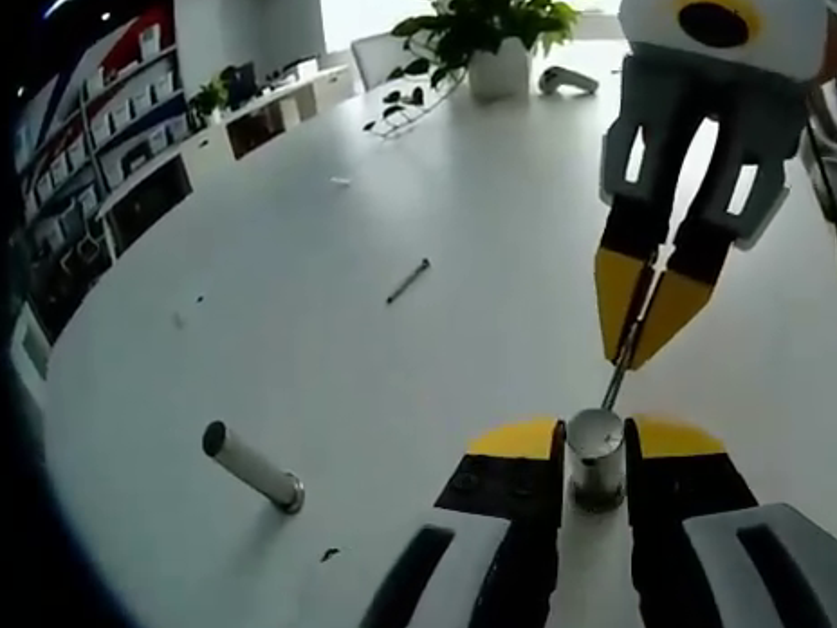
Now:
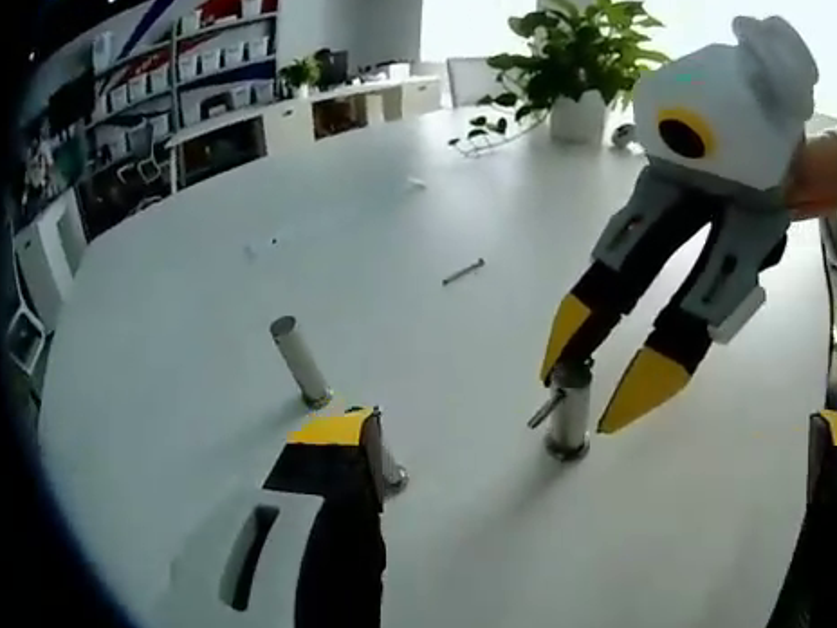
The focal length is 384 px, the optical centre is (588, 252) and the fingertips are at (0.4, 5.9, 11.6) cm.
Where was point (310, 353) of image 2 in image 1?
[258, 454]
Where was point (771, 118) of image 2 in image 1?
out of view
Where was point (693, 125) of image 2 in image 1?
[731, 6]
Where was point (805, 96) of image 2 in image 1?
out of view
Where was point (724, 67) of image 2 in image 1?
out of view
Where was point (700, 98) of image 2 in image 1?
out of view
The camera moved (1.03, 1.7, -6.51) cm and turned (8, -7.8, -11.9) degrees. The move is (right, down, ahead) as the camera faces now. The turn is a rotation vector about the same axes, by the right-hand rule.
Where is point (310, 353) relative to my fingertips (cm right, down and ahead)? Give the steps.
Match in image 1: (258, 454)
Lens distortion: too large to triangulate
Depth ≈ 19.1 cm
Right of the camera ≈ -17.8 cm
Down from the camera ≈ 6.4 cm
From the fingertips = (right, down, depth) − fingertips = (-17.8, 6.4, 19.1) − (0.4, 5.9, 11.6) = (-18.2, 0.5, 7.5) cm
Between the fingers? no
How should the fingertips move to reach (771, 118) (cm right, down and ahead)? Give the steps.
Match in image 1: out of view, so can't triangulate
Depth ≈ 13.6 cm
Right of the camera ≈ 7.4 cm
Down from the camera ≈ -5.4 cm
From the fingertips = (right, down, depth) − fingertips = (7.4, -5.4, 13.6) − (0.4, 5.9, 11.6) = (7.0, -11.3, 2.0) cm
Between the fingers? no
